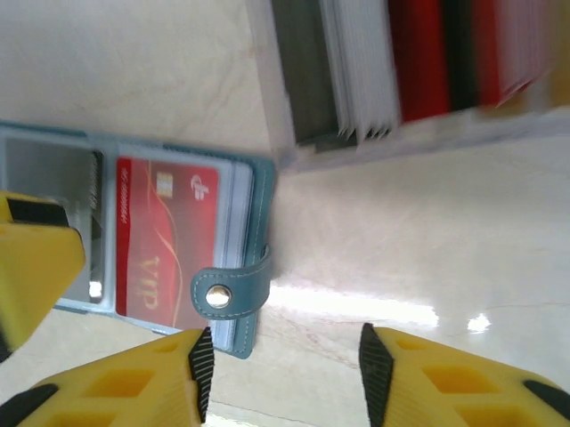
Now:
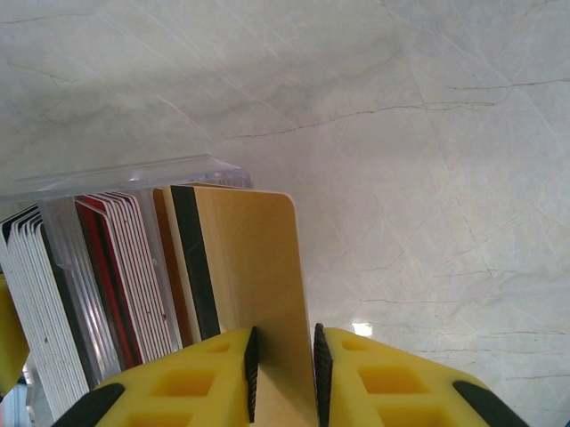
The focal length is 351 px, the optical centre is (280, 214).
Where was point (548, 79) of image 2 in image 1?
out of view
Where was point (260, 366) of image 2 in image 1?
on the gripper
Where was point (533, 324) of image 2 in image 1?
out of view
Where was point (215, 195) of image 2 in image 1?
moved
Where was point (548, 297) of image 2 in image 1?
out of view
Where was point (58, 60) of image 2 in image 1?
out of view
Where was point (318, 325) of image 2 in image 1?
on the gripper
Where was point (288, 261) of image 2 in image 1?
moved
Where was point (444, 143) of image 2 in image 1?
out of view
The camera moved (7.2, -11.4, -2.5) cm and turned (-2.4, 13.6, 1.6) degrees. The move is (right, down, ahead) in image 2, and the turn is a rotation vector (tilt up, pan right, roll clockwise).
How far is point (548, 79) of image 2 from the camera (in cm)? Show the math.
In image 1: out of view, so can't triangulate
Estimated depth ≈ 14.4 cm
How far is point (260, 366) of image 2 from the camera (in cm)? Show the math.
In image 1: it moves with the camera, so can't triangulate
Estimated depth ≈ 9.3 cm
